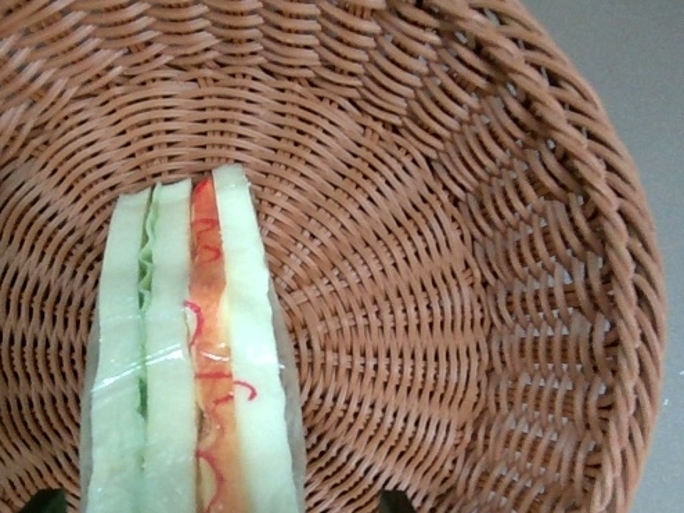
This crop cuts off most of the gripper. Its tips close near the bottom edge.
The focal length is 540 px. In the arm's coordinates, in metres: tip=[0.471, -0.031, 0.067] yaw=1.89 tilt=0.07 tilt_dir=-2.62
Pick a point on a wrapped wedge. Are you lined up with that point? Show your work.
Wrapped wedge: at (194, 408)
Going straight down, the gripper lands at: (226, 502)
Gap right in the image ≈ -0.005 m
Gap up in the image ≈ 0.036 m
Image right, in the arm's axes = (cos(yaw), sin(yaw)) = (cos(1.89), sin(1.89)) = (-0.314, 0.949)
Image up, in the arm's axes = (-sin(yaw), cos(yaw)) = (-0.949, -0.314)
Move = gap right × image right + gap up × image up = -0.005 × (-0.314, 0.949) + 0.036 × (-0.949, -0.314) = (-0.033, -0.016) m
Goal = tip + move = (0.471, -0.031) + (-0.033, -0.016) = (0.438, -0.047) m
Distance to move = √((-0.033)² + (-0.016)²) = 0.037 m
Lined up (within 0.02 m)? 0.037 ≥ 0.02, so no
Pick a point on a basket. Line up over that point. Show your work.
Basket: at (443, 268)
Going straight down, the gripper lands at: (226, 502)
Gap right in the image ≈ 0.081 m
Gap up in the image ≈ 0.071 m
Image right, in the arm's axes = (cos(yaw), sin(yaw)) = (cos(1.89), sin(1.89)) = (-0.314, 0.949)
Image up, in the arm's axes = (-sin(yaw), cos(yaw)) = (-0.949, -0.314)
Move = gap right × image right + gap up × image up = 0.081 × (-0.314, 0.949) + 0.071 × (-0.949, -0.314) = (-0.093, 0.055) m
Goal = tip + move = (0.471, -0.031) + (-0.093, 0.055) = (0.378, 0.024) m
Distance to move = √((-0.093)² + 0.055²) = 0.108 m
Lined up already (within 0.02 m)? 0.108 ≥ 0.02, so no
